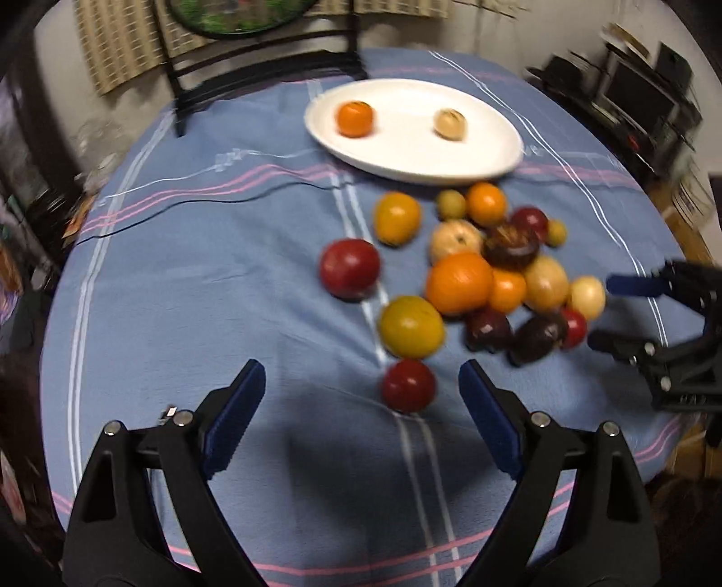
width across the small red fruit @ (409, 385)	3.1 centimeters.
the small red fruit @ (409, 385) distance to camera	14.1 centimeters.
